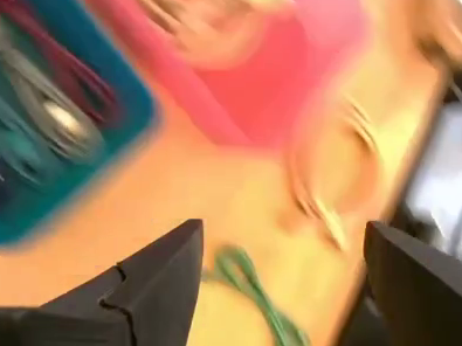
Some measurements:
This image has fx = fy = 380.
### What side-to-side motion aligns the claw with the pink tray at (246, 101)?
Something like 1.3 cm to the left.

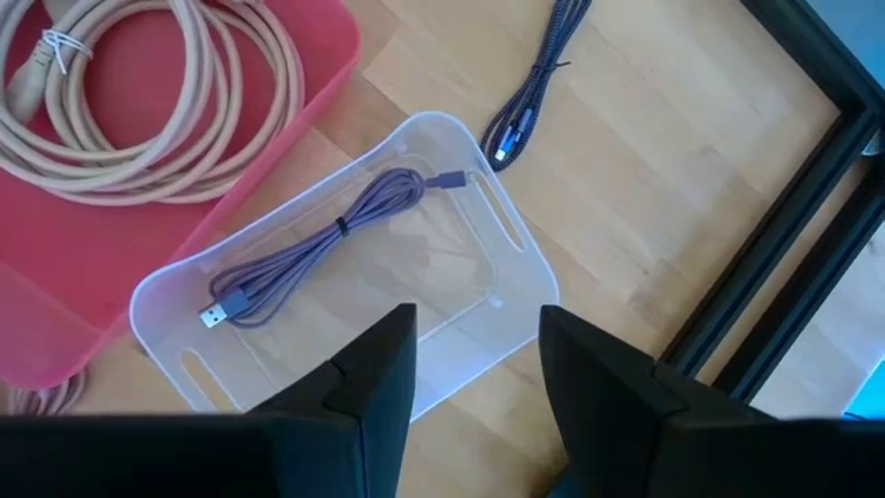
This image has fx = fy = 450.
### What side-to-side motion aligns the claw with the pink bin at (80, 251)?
Something like 23.9 cm to the left.

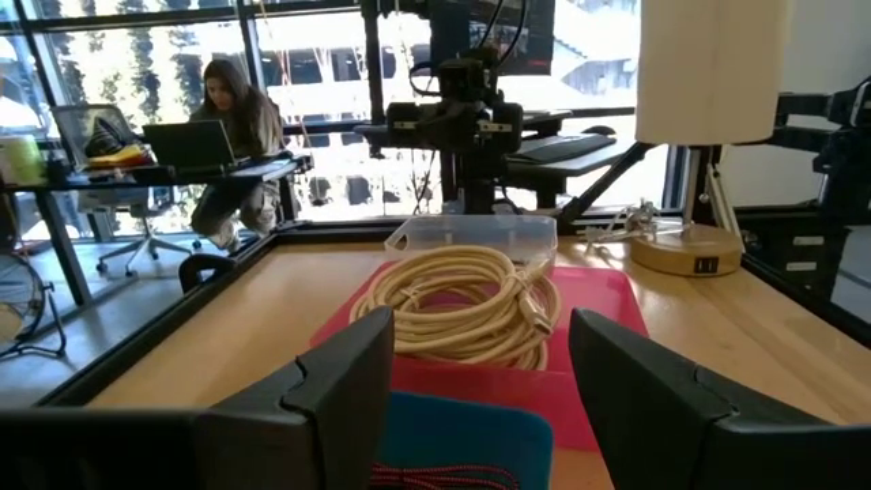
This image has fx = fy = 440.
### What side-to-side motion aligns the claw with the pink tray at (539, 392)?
Something like 5.6 cm to the right.

